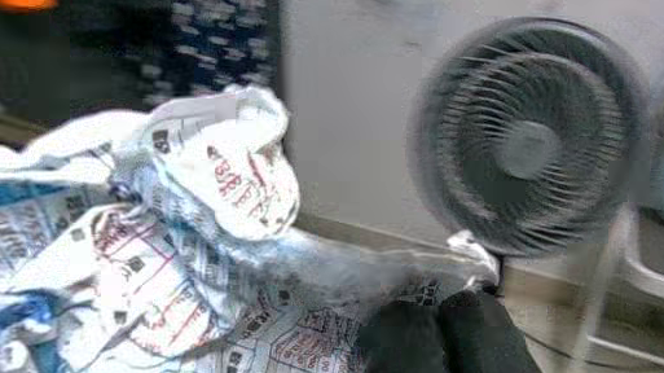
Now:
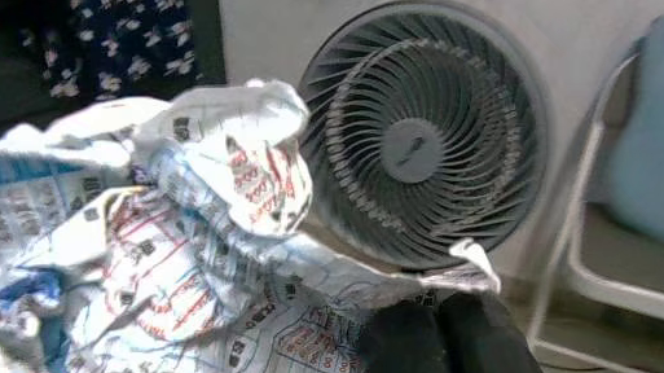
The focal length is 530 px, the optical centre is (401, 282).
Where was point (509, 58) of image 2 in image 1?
[614, 64]
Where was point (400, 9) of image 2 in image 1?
[519, 25]
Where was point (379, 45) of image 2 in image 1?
[498, 58]
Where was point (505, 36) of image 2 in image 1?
[613, 49]
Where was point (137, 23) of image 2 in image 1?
[227, 40]
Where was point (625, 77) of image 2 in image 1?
out of view
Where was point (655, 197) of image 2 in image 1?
out of view
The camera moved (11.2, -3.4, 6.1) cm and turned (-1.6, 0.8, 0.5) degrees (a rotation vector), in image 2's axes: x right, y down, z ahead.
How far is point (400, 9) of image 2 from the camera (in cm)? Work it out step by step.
Same point in image 1: (519, 25)
Lens distortion: small
Without the rotation = (519, 25) rotated by (1.6, -0.8, -0.5) degrees = (511, 6)
Disparity in x = 511 - 400 = 111 px
Pixels from centre = 511 - 401 = 110 px
Depth = (focal length × move right - pixels from centre × move ahead) / disparity = (530 × 11.2 - 110 × 6.1) / 111 = (5936 - 671) / 111 = 5265 / 111 = 47.4 cm
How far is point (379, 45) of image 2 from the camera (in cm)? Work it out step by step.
Same point in image 1: (498, 58)
Lens distortion: small
Without the rotation = (498, 58) rotated by (1.6, -0.8, -0.5) degrees = (489, 40)
Disparity in x = 489 - 379 = 110 px
Pixels from centre = 489 - 401 = 88 px
Depth = (focal length × move right - pixels from centre × move ahead) / disparity = (530 × 11.2 - 88 × 6.1) / 110 = (5936 - 536.8) / 110 = 5399.2 / 110 = 49.1 cm
